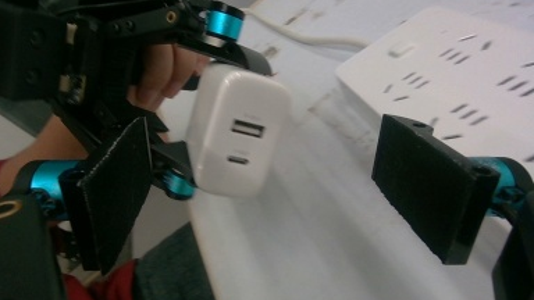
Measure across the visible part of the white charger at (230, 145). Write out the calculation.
True size ≈ 5.5 cm
Opposite edges: (217, 193), (251, 73)
Size in the image = sqrt((251 - 217)^2 + (193 - 73)^2) = 125 px
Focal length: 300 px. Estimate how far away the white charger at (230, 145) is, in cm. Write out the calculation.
Depth = focal length * true size / size in the image = 300 * 5.5 / 125 = 13.2 cm
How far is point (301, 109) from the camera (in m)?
0.279
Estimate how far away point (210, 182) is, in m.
0.135
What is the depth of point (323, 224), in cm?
19.4
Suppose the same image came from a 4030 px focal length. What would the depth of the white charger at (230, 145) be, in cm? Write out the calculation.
Depth = focal length * true size / size in the image = 4030 * 5.5 / 125 = 177.3 cm
